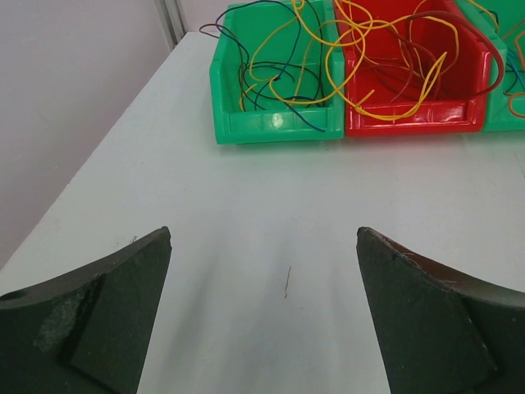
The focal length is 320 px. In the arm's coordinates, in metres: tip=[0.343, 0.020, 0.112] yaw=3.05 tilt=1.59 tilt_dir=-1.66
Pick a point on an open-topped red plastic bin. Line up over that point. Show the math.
Open-topped red plastic bin: pixel (456, 111)
Going straight down, the gripper lands at: (277, 317)
Offset right in the image ≈ 0.166 m
Offset up in the image ≈ 0.157 m
Image right, in the arm's axes = (cos(yaw), sin(yaw)) = (cos(3.05), sin(3.05)) = (-0.996, 0.091)
Image up, in the arm's axes = (-sin(yaw), cos(yaw)) = (-0.091, -0.996)
Move = offset right × image right + offset up × image up = 0.166 × (-0.996, 0.091) + 0.157 × (-0.091, -0.996) = (-0.180, -0.141) m
Goal = tip + move = (0.343, 0.020) + (-0.180, -0.141) = (0.163, -0.121) m
Distance to move = √((-0.180)² + (-0.141)²) = 0.229 m
Already lined up (within 0.02 m)? 0.229 ≥ 0.02, so no
